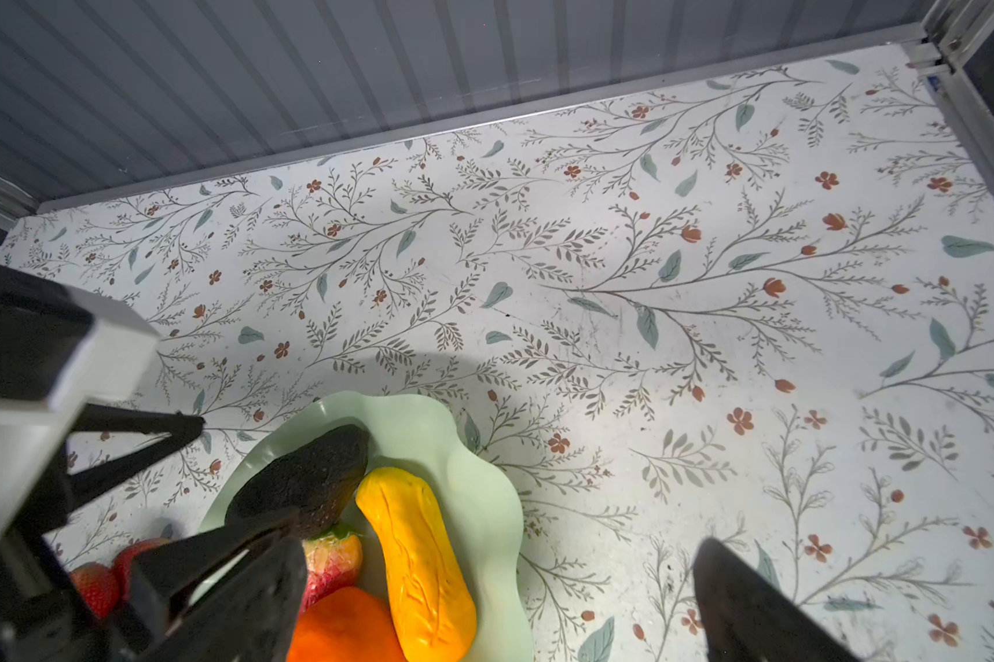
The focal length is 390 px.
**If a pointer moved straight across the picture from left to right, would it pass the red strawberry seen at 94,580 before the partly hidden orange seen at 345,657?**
yes

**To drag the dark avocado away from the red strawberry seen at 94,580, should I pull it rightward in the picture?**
yes

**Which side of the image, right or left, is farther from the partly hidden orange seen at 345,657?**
right

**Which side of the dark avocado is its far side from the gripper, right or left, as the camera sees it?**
left

